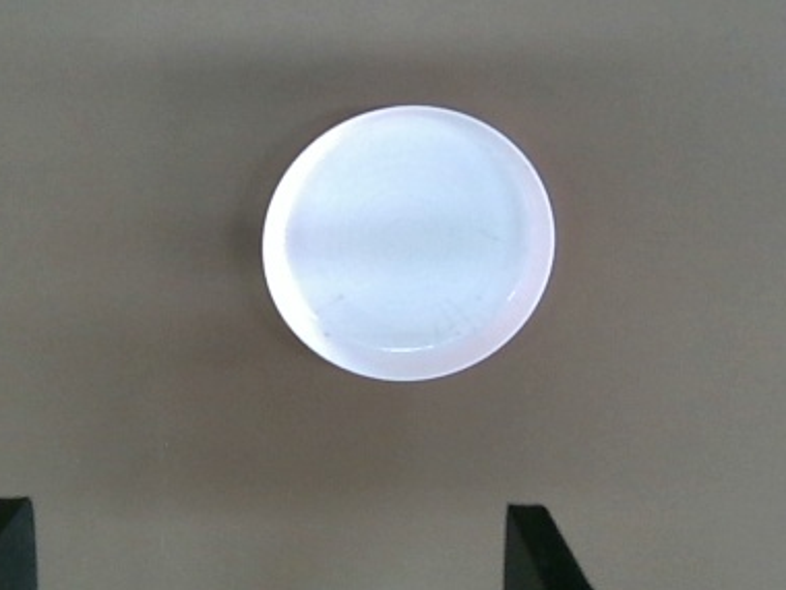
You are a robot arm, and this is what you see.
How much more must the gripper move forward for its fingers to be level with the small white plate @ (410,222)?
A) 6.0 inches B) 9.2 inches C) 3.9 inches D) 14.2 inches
D) 14.2 inches
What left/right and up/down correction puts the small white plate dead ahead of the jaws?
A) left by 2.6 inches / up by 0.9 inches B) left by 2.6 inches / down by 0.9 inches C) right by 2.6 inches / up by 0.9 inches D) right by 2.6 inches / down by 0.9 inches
C) right by 2.6 inches / up by 0.9 inches
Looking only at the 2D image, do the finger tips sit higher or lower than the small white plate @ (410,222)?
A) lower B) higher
A) lower
